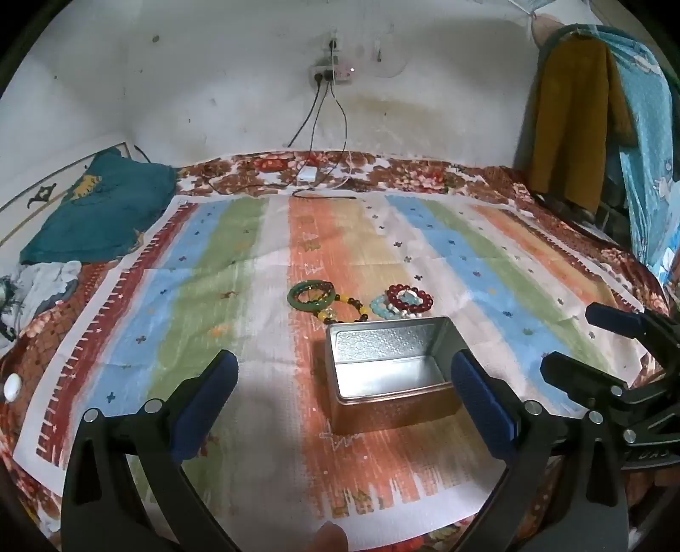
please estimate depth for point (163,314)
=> 13.2 in.
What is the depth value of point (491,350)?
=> 12.7 in.
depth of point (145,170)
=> 26.9 in.
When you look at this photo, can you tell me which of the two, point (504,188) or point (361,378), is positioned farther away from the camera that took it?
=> Point (504,188).
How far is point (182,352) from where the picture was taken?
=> 11.2 in.
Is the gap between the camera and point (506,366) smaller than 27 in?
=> Yes.
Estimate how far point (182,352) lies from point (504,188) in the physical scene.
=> 54.1 in.
